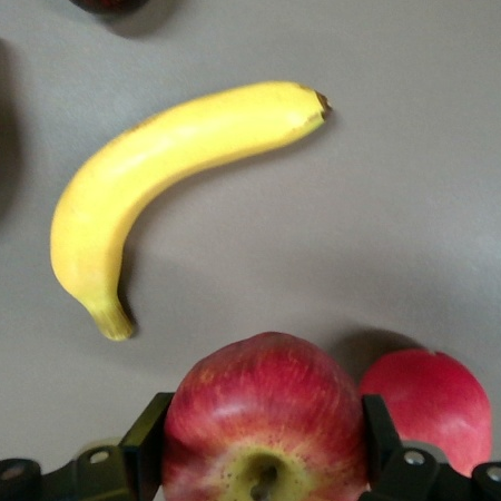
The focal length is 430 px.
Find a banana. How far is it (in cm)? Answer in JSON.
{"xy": [210, 130], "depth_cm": 22.4}
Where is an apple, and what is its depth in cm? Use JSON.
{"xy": [265, 441], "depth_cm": 12.5}
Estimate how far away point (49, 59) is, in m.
0.25
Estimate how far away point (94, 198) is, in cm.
22.8
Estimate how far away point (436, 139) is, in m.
0.26
